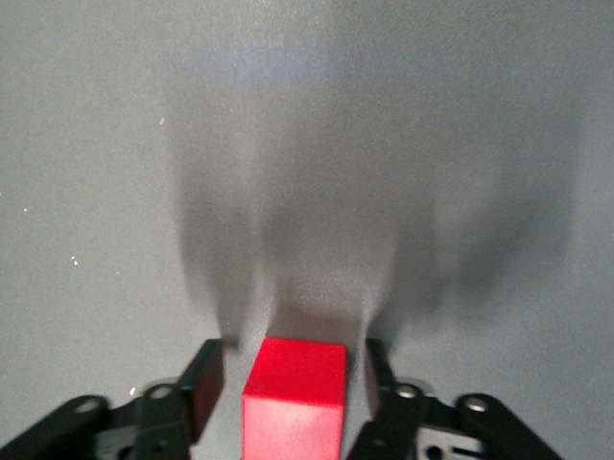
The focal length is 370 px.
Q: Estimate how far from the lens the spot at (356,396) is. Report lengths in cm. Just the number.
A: 16.2
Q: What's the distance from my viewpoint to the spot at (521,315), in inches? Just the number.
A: 5.6
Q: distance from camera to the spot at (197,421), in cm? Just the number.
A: 12.3
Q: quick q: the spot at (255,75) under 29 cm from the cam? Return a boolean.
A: True
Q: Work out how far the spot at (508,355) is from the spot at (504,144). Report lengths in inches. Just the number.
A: 3.3
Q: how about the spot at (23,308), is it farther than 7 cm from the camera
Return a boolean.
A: True
